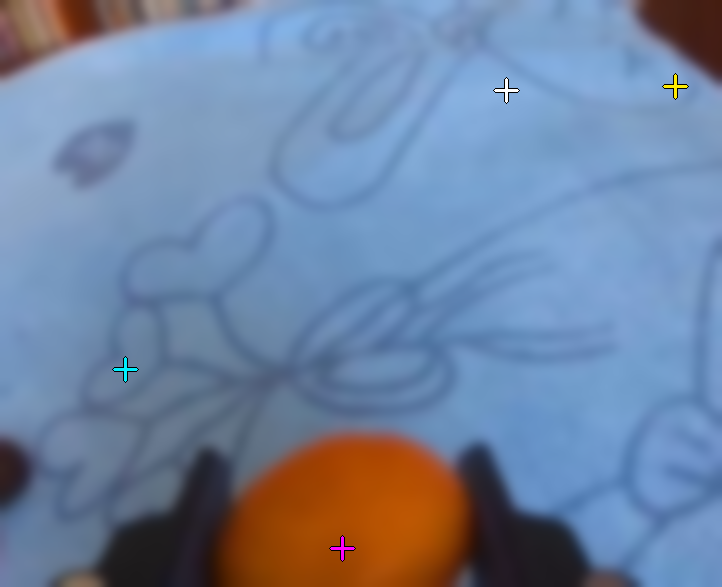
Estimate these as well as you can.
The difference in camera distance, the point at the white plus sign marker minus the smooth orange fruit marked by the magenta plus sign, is 0.246 meters.
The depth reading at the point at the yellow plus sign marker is 0.320 meters.
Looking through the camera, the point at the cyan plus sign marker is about 0.255 meters away.
